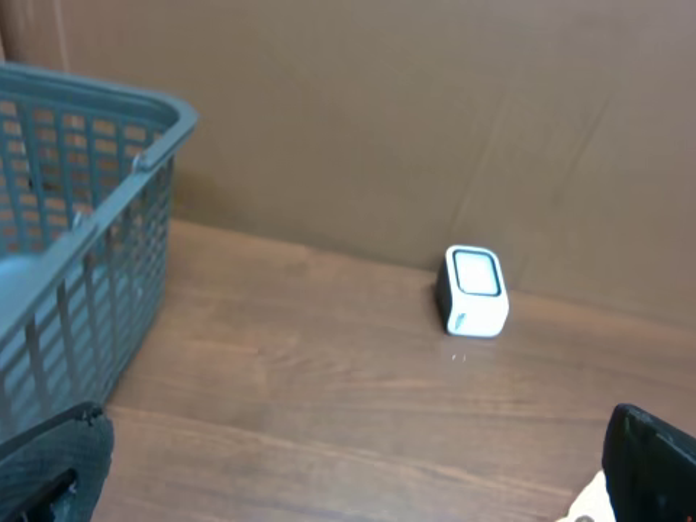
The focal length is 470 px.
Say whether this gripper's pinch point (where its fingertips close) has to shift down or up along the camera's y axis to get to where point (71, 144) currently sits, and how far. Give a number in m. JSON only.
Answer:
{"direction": "up", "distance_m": 0.170}

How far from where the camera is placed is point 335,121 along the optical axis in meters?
0.698

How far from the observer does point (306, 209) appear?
2.592ft

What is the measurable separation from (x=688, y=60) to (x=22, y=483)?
2.545 ft

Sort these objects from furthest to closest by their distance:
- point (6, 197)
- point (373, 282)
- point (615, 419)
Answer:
point (373, 282) → point (6, 197) → point (615, 419)

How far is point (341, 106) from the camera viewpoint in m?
0.685

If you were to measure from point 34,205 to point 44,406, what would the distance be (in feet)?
1.155

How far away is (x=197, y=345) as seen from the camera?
600 millimetres

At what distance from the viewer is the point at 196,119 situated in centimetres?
46.2

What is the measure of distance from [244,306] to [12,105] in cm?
36.3

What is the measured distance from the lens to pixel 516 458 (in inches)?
21.90

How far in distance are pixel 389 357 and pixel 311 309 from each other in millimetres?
135

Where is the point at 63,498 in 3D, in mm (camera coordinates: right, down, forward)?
(-51, 42, 84)

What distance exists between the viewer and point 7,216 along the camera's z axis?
1.944 ft

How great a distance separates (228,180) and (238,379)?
35.0cm

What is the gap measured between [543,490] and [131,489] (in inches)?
17.28

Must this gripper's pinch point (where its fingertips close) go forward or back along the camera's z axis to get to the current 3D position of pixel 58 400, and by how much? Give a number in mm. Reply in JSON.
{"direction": "forward", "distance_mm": 273}

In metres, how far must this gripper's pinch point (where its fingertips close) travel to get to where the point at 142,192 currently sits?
0.367

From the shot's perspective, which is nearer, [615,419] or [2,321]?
[615,419]

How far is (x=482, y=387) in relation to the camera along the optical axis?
63.5cm

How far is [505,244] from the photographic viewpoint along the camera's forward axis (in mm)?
786

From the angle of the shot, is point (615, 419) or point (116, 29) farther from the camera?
point (116, 29)

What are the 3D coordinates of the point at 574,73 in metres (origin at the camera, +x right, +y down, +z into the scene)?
(0.303, -0.251, 0.621)

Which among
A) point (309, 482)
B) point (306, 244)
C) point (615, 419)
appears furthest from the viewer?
point (306, 244)

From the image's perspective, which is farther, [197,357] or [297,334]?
[297,334]

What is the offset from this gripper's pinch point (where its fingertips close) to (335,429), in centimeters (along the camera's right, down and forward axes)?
(-1.4, 16.1, 44.7)

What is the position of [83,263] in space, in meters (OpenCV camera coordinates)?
(-0.194, 0.002, 0.345)
